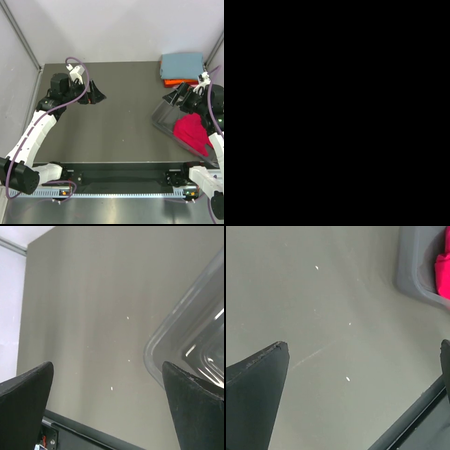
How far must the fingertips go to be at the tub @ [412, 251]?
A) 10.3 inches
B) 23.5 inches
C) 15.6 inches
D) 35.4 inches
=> C
